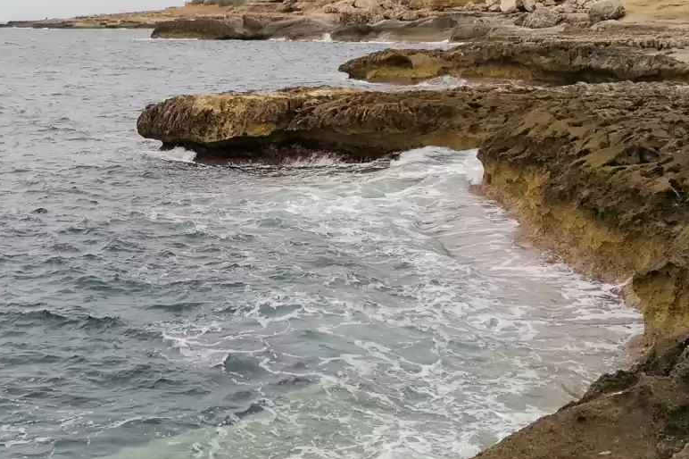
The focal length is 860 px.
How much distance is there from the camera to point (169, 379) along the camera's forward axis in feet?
39.5

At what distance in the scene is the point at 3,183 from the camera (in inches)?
998

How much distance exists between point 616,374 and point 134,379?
20.7ft

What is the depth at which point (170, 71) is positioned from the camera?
65.1 m

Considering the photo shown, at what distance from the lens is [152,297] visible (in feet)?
50.6

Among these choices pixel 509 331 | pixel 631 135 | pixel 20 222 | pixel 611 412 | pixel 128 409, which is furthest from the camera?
pixel 20 222

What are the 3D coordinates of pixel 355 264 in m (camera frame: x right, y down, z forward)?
(0.18, 0.67, 16.94)

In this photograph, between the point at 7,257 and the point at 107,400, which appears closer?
the point at 107,400

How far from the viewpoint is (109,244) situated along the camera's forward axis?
61.3 ft

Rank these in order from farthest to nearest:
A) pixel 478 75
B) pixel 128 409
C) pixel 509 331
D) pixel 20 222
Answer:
pixel 478 75 → pixel 20 222 → pixel 509 331 → pixel 128 409

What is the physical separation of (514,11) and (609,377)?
239 feet

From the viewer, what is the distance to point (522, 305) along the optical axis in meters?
14.2

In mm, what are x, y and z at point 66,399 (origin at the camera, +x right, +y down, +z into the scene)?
(-3759, 2297, 11444)

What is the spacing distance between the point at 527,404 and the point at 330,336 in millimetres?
3502

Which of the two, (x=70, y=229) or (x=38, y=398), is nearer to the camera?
(x=38, y=398)

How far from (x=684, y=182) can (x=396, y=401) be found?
6.59 m

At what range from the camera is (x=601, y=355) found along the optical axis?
1215 centimetres

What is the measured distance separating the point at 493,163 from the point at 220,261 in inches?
302

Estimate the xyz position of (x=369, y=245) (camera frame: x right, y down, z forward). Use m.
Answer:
(0.47, 0.31, 18.12)

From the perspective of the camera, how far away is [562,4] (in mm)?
70409

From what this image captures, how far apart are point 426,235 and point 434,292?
11.7 ft

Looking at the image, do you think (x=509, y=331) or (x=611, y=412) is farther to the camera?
(x=509, y=331)

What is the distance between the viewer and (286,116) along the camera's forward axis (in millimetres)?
27001
